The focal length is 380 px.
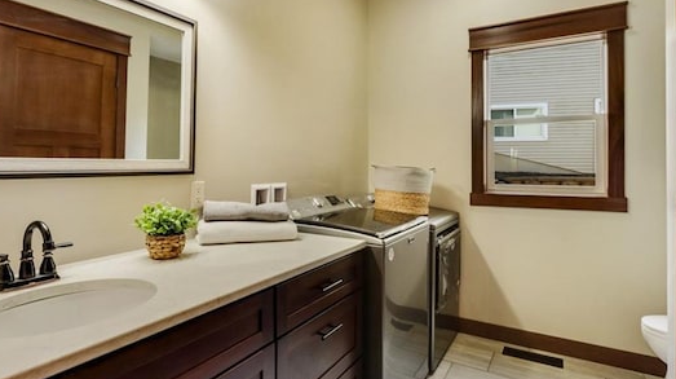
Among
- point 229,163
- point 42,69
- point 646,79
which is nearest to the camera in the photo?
point 42,69

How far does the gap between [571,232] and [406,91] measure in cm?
149

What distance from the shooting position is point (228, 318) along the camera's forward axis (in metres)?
1.00

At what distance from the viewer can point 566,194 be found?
8.65 ft

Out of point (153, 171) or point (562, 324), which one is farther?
point (562, 324)

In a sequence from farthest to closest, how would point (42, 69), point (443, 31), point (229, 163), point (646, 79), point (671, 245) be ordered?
point (443, 31), point (646, 79), point (229, 163), point (671, 245), point (42, 69)

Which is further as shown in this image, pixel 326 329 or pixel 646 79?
pixel 646 79

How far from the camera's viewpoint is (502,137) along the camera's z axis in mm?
2822

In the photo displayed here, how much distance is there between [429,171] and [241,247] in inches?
54.1

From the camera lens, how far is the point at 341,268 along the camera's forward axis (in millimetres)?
1539

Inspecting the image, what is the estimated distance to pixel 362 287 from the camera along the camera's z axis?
1.69 m

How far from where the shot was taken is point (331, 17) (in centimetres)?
269

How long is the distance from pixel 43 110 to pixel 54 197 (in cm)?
28

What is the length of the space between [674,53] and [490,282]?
182 cm

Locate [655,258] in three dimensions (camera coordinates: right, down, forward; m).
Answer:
(1.85, 0.40, 2.39)

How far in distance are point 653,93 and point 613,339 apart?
58.8 inches

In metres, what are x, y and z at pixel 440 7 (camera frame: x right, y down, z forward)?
(0.76, -1.37, 2.89)

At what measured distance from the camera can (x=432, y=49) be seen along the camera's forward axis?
9.62 ft

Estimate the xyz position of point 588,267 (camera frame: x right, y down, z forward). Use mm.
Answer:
(1573, 485, 2559)

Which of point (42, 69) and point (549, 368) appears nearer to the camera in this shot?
point (42, 69)

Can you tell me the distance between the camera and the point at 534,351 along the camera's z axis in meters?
2.68

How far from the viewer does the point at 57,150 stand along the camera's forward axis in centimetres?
120

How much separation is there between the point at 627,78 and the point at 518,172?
817 millimetres
